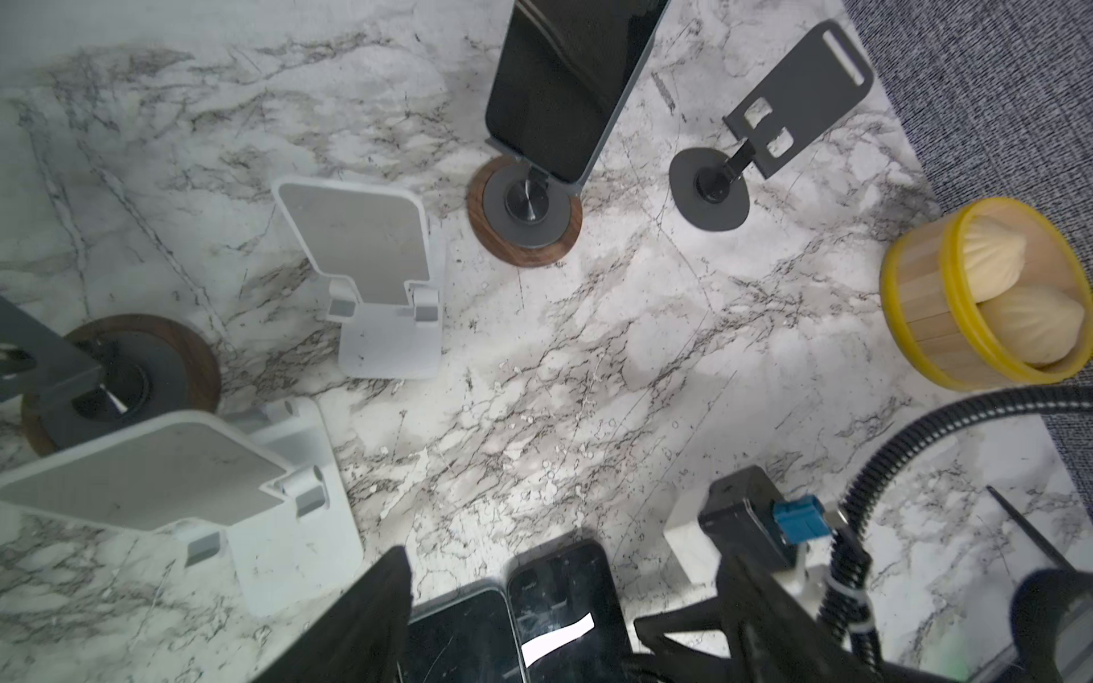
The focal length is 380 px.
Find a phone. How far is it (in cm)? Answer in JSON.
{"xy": [574, 50], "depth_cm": 20.6}
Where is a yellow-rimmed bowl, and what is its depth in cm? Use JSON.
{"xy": [946, 340], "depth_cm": 33.9}
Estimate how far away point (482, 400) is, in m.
0.280
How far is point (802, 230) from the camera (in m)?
0.377
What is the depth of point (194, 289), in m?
0.254
